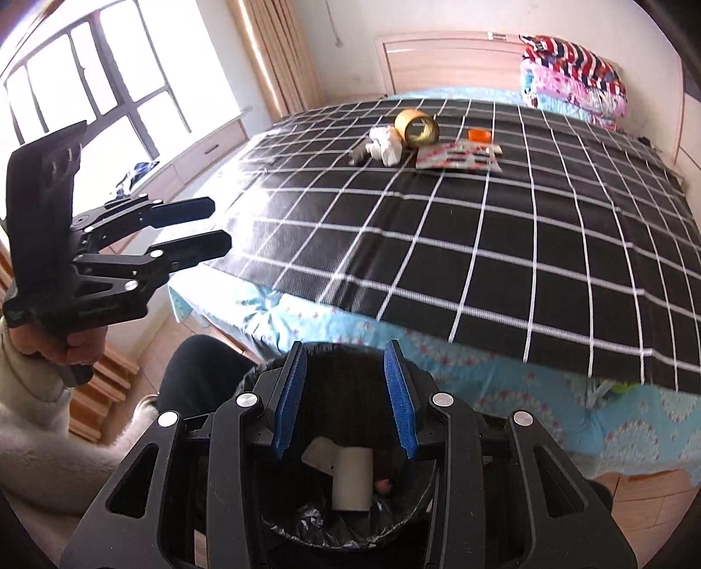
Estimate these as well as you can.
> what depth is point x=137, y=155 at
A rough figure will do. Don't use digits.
one thousand three hundred seventy-two millimetres
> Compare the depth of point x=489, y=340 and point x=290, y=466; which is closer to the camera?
point x=489, y=340
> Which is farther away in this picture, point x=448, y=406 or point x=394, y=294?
point x=394, y=294
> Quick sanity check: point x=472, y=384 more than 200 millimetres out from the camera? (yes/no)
yes
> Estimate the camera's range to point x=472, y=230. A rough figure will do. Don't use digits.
one hundred ninety-five millimetres
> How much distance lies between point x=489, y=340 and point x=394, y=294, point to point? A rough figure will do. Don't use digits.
seventy millimetres
